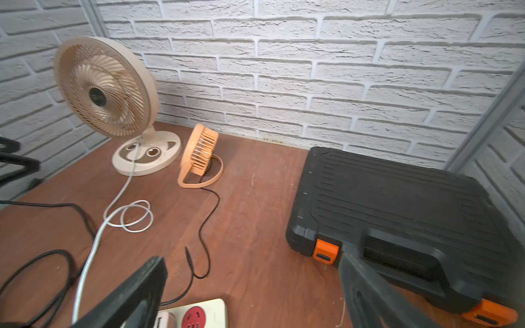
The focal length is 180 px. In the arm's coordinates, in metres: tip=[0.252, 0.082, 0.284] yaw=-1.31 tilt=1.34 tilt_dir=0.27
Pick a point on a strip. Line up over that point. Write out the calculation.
Strip: pixel (210, 305)
Going straight down, the gripper lands: below the picture
Offset right in the picture ≈ -0.085 m
Offset up in the picture ≈ 0.050 m
Picture right, in the arm's axes = (cos(yaw), sin(yaw)) = (cos(-1.31), sin(-1.31)) = (0.258, -0.966)
Picture up, in the arm's axes = (-sin(yaw), cos(yaw)) = (0.966, 0.258)
Move = offset right × picture right + offset up × picture up = -0.085 × (0.258, -0.966) + 0.050 × (0.966, 0.258) = (0.026, 0.095) m
New position = tip + move = (0.252, 0.082) + (0.026, 0.095) = (0.278, 0.177) m
Length of the move = √(0.026² + 0.095²) = 0.098 m
Already lined up (within 0.02 m)? 0.098 ≥ 0.02, so no
